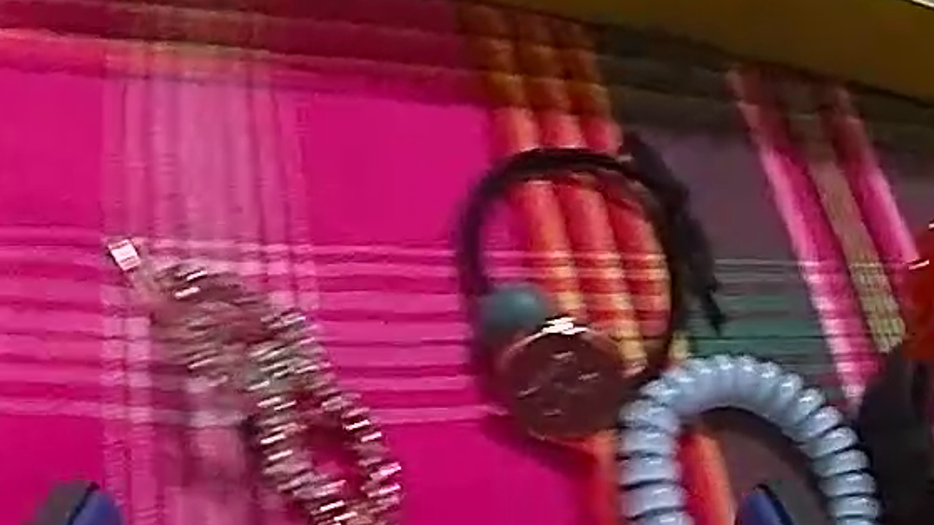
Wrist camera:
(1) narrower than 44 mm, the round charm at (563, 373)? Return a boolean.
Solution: True
